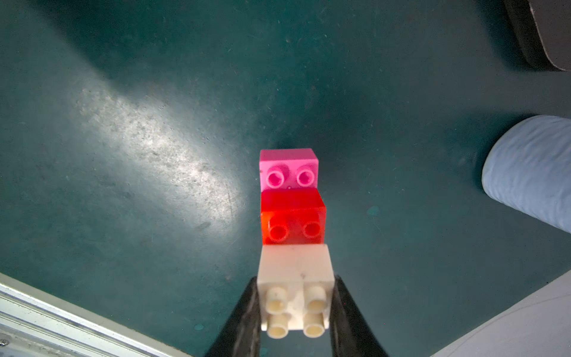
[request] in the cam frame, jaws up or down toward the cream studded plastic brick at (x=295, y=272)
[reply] up
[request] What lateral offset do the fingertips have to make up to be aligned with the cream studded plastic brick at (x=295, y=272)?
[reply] 0.2 centimetres right
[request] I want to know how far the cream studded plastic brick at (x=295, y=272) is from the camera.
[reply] around 8.7 centimetres
